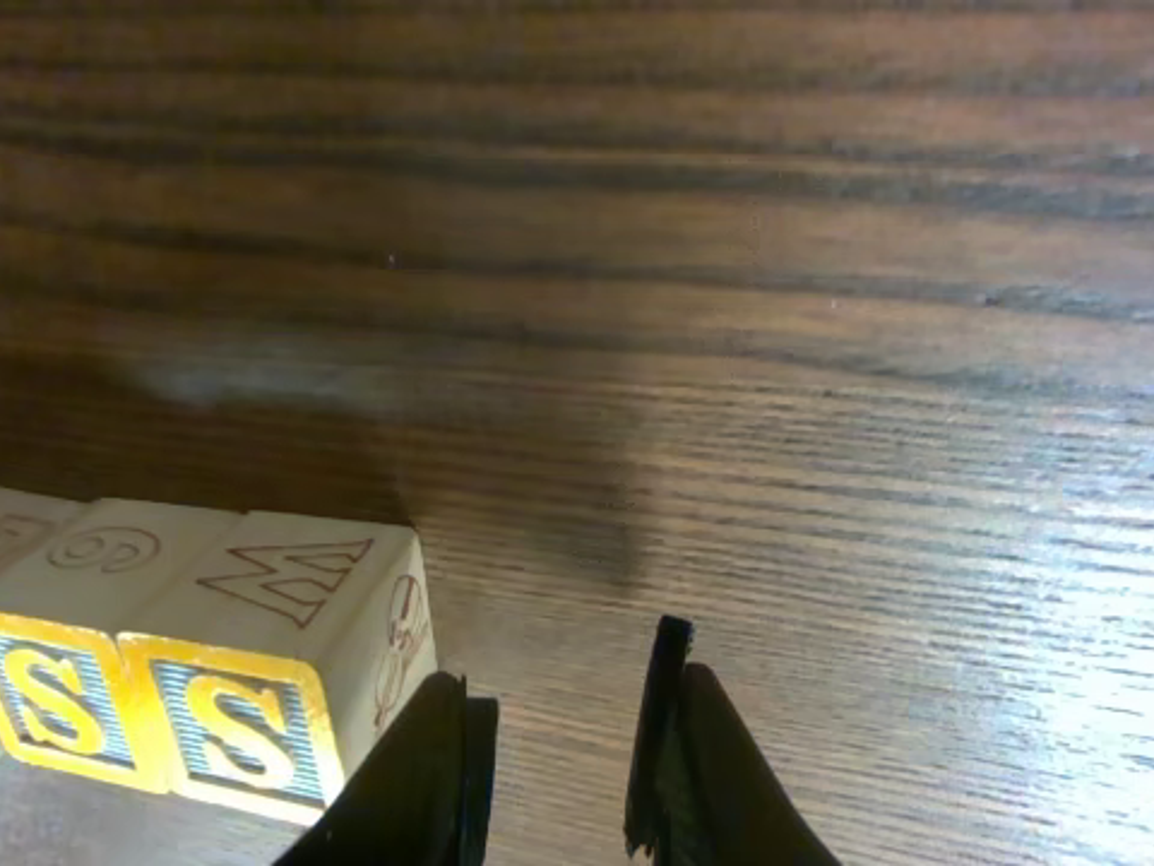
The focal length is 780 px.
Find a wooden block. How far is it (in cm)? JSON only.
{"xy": [280, 657], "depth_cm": 9.5}
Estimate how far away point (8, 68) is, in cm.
10.6
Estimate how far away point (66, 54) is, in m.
0.102
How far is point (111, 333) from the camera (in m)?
0.119
